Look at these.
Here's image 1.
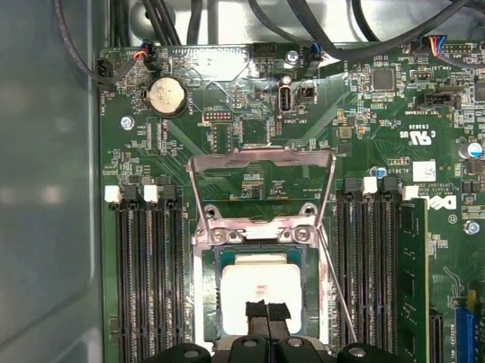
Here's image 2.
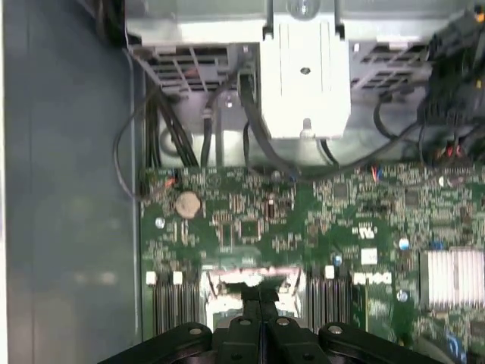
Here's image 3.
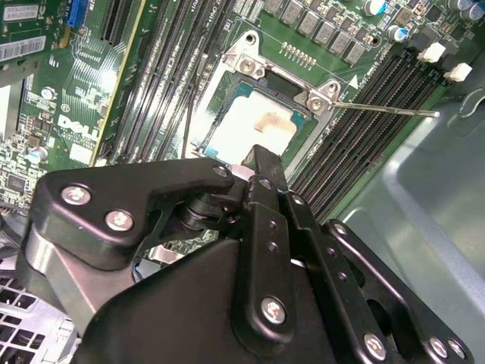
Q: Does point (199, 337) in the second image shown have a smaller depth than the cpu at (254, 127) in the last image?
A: yes
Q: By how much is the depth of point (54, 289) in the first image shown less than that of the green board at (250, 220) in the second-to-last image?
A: 0.084 m
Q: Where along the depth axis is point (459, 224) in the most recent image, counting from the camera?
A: approx. 0.146 m
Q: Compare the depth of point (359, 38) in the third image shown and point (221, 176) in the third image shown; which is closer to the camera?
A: point (221, 176) in the third image shown
